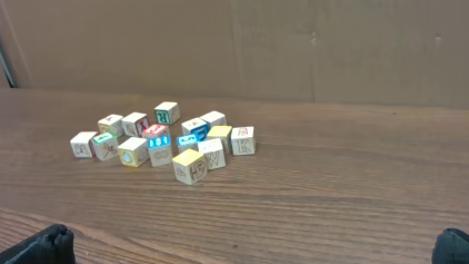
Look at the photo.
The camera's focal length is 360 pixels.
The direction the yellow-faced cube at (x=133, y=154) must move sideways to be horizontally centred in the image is right.
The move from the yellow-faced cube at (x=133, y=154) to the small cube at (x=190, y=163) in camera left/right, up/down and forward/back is 9.0 cm right, 0.5 cm down and 5.3 cm back.
